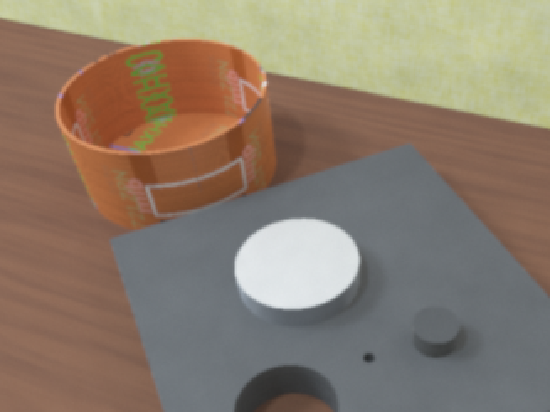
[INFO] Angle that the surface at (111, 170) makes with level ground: 89°
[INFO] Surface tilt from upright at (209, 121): 88°
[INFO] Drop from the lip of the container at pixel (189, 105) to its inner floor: 4 centimeters
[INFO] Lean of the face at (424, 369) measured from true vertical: 90°
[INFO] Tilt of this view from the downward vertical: 49°
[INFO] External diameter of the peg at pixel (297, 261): 5 centimeters
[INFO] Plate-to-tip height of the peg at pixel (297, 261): 1 centimeter
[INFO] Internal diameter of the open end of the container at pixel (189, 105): 9 centimeters
